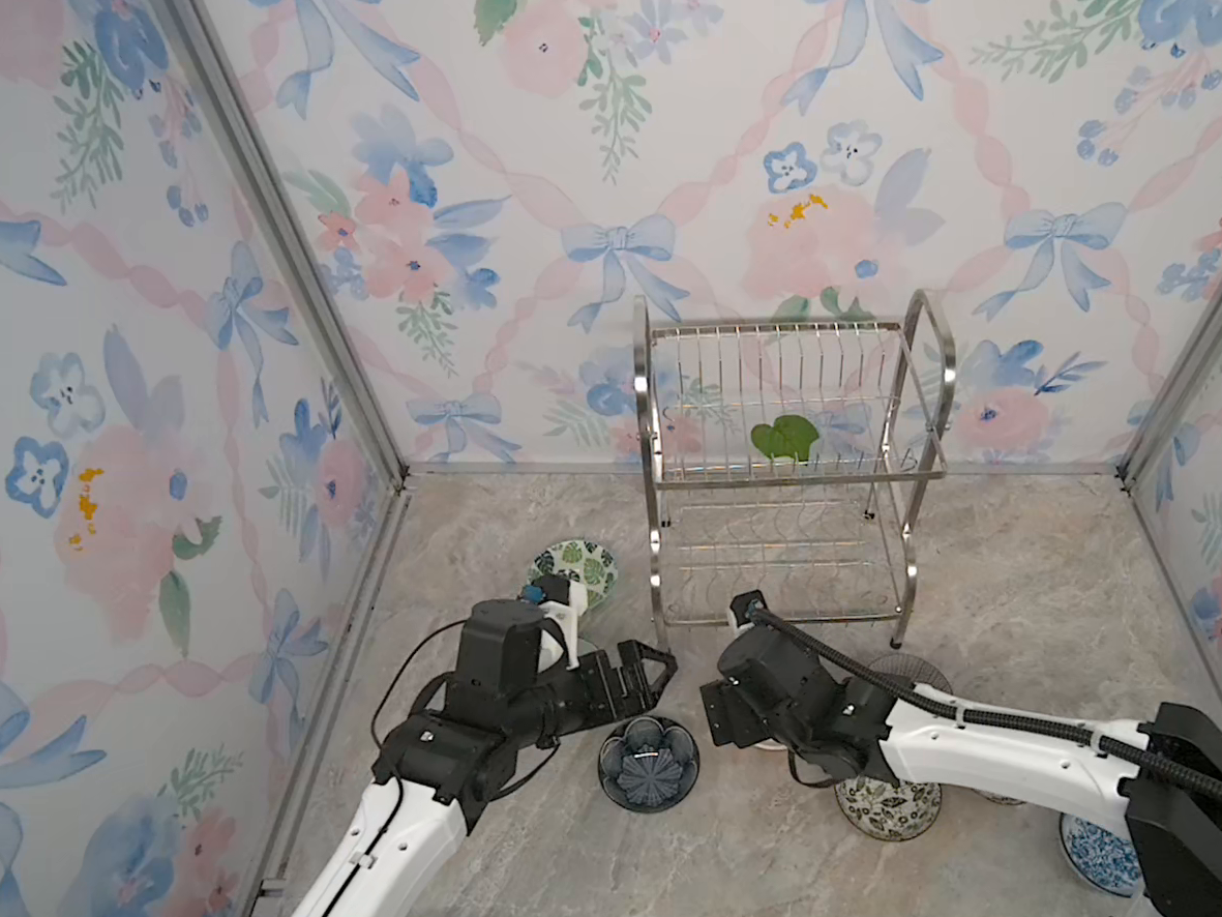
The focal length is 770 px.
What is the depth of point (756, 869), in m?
0.847
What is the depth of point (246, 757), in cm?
87.9
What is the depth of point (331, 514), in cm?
109.6
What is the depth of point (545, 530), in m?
1.160
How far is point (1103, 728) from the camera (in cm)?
50.3
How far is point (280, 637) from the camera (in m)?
0.956
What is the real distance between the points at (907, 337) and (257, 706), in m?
0.887
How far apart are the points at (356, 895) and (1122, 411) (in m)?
1.193
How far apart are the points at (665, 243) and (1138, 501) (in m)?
0.856
